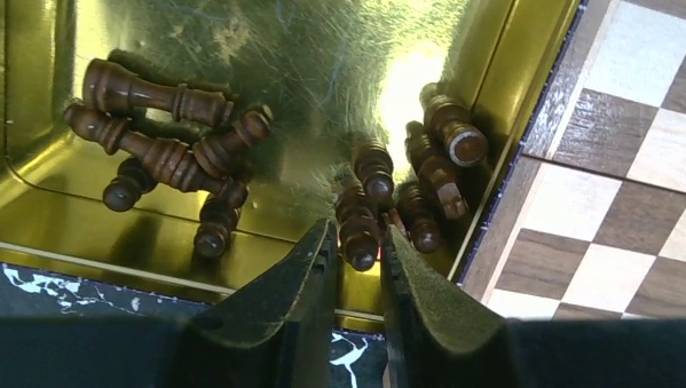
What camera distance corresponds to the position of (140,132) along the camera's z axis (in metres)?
0.19

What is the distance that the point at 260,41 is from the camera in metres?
0.17

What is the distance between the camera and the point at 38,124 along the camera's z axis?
184 millimetres

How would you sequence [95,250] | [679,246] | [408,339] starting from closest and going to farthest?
1. [408,339]
2. [95,250]
3. [679,246]

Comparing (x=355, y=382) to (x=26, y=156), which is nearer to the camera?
(x=26, y=156)

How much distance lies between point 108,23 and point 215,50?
0.04 metres

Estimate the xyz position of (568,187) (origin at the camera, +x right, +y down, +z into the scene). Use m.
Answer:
(0.084, -0.003, 0.180)

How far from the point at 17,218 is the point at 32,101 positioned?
0.04 m

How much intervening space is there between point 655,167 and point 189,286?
17.2 centimetres

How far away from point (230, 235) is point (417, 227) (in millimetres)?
76

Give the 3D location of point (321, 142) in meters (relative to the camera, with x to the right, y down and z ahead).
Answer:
(-0.008, -0.020, 0.191)

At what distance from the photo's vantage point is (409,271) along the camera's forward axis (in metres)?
0.10

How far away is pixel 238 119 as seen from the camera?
0.586ft

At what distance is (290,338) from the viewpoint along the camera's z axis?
7.0 cm

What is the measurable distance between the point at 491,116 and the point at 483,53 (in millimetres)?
28

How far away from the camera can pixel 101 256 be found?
0.549ft

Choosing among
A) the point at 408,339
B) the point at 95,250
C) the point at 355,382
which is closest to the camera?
the point at 408,339

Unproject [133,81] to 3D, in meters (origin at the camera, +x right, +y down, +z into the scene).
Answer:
(-0.071, -0.038, 0.170)

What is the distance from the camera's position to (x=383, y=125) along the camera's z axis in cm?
18.8

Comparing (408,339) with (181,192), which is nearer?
(408,339)

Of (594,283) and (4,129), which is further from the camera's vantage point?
(594,283)

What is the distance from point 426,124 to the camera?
7.30 inches

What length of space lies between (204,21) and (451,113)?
0.09 m
